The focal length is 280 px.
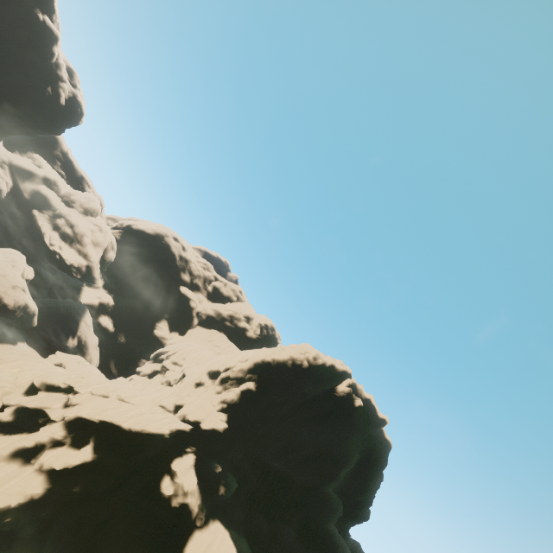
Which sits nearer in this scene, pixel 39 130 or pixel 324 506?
pixel 324 506

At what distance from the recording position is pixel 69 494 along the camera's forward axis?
885 inches

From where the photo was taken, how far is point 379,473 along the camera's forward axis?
1837 inches

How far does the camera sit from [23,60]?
47.6 meters

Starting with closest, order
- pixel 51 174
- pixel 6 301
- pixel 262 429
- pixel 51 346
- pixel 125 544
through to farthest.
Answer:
pixel 125 544 → pixel 262 429 → pixel 6 301 → pixel 51 346 → pixel 51 174

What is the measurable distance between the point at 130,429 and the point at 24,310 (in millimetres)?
39564

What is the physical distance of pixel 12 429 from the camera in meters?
27.9

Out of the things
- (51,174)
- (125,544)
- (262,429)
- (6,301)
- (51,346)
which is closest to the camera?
(125,544)

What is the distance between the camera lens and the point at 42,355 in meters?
55.8

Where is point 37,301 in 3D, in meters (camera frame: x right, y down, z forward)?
(-57.62, 6.15, 66.69)

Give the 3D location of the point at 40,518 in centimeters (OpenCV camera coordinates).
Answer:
(-1820, 1860, 2130)

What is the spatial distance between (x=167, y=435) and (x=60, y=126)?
207ft

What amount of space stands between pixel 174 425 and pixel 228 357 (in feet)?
96.7

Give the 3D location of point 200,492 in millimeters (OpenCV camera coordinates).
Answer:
(-7726, 21783, 27938)

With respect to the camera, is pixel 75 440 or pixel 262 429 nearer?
pixel 75 440

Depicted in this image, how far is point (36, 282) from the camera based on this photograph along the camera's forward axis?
75.1 m

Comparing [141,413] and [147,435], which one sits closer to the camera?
[147,435]

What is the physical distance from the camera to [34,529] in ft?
68.7

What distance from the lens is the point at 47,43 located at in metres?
48.7

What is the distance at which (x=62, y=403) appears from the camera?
1170 inches

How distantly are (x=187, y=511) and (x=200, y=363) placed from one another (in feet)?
91.7

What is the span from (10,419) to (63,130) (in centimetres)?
5623

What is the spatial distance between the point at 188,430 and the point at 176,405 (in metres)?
5.13
